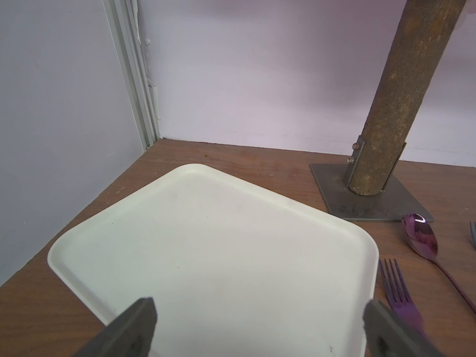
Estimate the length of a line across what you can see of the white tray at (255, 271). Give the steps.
Real size ~ 38.1 cm
Edges: (48, 260), (377, 260)
Size in pixels = 377 - 48 = 329 px
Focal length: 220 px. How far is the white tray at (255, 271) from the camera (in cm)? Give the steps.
Depth = focal length * real size / size in pixels = 220 * 38.1 / 329 = 25.5 cm
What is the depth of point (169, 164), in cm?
43.6
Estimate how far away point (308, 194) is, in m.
0.36
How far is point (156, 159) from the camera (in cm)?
44.9
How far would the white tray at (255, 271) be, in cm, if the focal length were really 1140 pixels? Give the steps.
Depth = focal length * real size / size in pixels = 1140 * 38.1 / 329 = 132.0 cm
